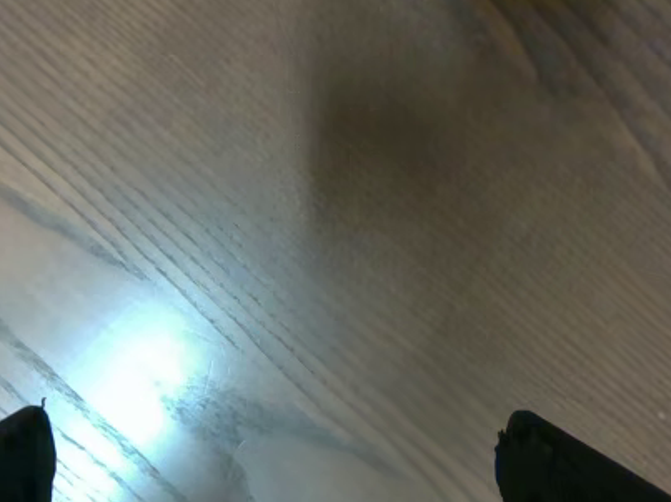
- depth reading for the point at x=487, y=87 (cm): 25
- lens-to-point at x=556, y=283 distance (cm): 26
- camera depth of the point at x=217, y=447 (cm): 26
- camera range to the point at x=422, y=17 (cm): 25
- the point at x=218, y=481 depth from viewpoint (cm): 26
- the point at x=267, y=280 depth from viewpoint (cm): 25
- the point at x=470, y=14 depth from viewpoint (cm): 25
